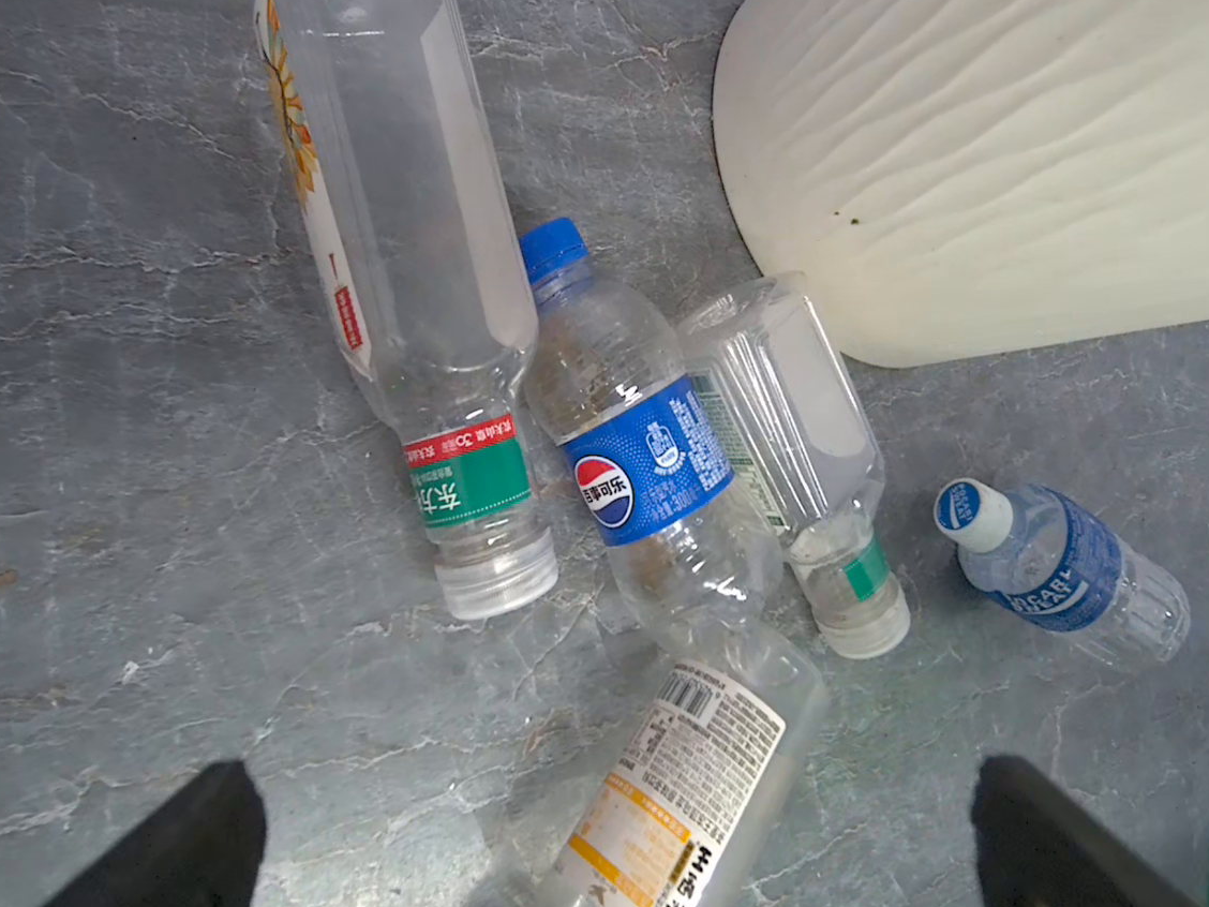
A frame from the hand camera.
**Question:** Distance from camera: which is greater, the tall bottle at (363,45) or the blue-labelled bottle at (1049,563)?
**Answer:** The blue-labelled bottle

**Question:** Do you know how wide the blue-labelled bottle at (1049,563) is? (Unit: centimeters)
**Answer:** 5.9 cm

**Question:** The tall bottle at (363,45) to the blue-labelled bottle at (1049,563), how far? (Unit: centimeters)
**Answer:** 36.8 cm

